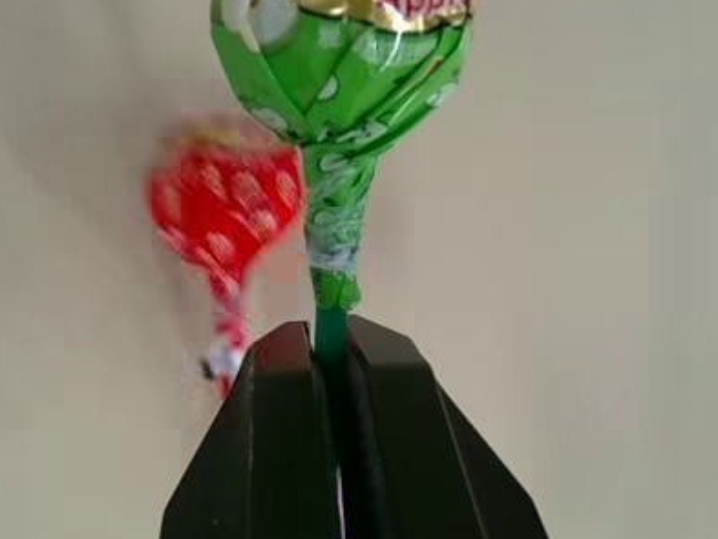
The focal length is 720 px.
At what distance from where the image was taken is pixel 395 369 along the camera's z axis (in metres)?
0.079

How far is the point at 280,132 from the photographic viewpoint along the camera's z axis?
8.1cm

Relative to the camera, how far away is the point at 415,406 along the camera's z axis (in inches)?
2.91

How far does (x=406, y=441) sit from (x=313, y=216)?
0.100 feet

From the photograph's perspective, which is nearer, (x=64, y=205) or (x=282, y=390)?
(x=282, y=390)

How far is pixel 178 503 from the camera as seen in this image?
0.215 ft

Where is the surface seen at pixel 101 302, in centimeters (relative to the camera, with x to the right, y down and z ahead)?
(-5.1, 0.6, 13.9)

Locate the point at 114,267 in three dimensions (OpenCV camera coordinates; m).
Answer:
(-0.049, 0.000, 0.140)

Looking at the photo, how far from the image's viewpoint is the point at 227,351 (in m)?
0.143

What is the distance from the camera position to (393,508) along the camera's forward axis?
0.063m

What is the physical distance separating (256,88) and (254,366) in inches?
1.20

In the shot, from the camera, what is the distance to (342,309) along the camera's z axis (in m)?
0.091

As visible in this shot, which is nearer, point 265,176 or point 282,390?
point 282,390

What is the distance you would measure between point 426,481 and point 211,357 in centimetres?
8.4

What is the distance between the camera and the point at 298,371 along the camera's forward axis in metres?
0.077

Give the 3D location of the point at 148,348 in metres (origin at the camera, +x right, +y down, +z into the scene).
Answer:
(-0.042, 0.016, 0.140)

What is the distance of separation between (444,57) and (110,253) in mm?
86

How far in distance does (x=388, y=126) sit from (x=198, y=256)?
68 mm

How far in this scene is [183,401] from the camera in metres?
0.140

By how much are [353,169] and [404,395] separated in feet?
0.087
